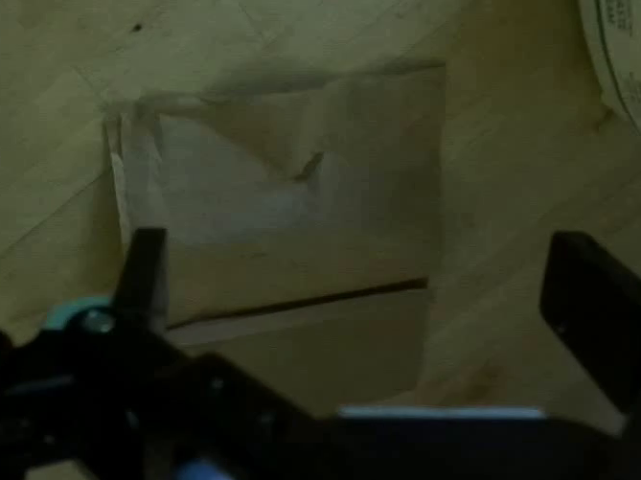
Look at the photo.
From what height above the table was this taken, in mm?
The camera is at 290 mm.
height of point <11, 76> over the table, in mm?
Its height is 0 mm.
